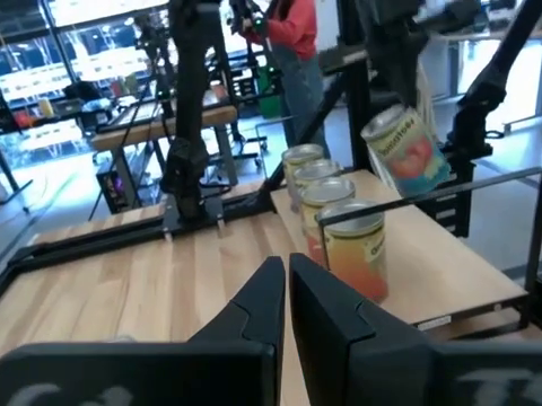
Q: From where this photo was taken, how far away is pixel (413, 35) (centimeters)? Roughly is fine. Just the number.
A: 43
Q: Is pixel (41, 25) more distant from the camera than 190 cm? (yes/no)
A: yes
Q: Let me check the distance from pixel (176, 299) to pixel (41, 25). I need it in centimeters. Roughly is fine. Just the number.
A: 416
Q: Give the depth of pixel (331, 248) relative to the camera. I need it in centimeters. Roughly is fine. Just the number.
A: 37
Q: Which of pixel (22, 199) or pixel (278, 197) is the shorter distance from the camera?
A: pixel (278, 197)
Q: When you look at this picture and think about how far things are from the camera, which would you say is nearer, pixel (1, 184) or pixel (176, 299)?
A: pixel (176, 299)
